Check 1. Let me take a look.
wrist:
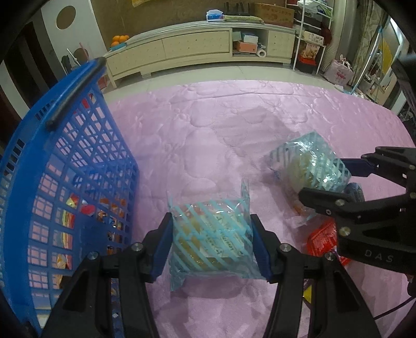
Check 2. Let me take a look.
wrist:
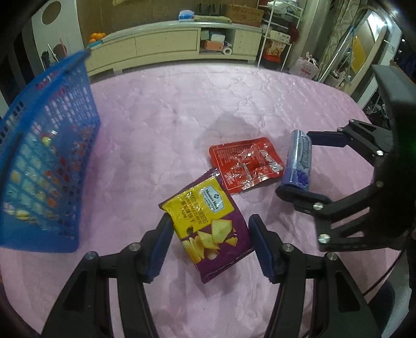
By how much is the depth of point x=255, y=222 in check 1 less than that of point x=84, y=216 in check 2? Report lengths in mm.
35 millimetres

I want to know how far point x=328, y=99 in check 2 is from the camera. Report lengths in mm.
312 millimetres

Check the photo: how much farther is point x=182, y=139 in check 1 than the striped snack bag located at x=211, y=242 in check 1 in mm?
97 millimetres

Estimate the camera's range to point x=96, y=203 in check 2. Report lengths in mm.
143 millimetres

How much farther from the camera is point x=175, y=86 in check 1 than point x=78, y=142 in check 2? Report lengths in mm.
119 millimetres

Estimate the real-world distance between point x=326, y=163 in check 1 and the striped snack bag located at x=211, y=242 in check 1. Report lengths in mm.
119 millimetres

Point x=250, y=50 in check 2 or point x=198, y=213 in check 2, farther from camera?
Point x=250, y=50 in check 2

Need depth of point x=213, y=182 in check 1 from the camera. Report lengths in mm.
161 millimetres

